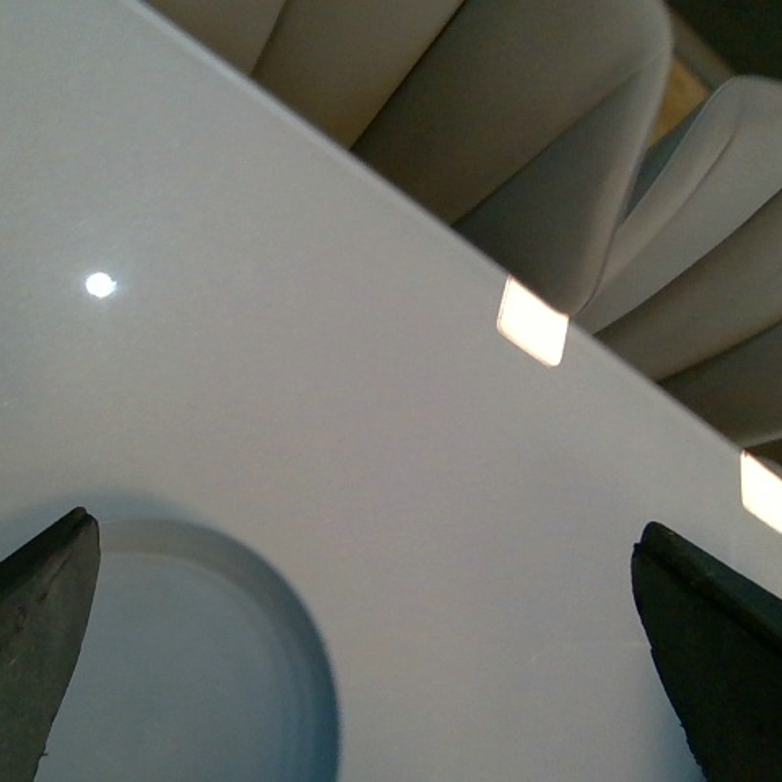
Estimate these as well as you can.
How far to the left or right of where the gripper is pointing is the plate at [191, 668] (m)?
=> 0.063 metres left
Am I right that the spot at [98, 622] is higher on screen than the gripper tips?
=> no
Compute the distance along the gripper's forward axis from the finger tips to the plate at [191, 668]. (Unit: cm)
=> 13.0 centimetres
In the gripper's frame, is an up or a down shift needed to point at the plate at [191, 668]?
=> down
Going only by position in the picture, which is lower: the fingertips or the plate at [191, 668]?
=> the plate at [191, 668]
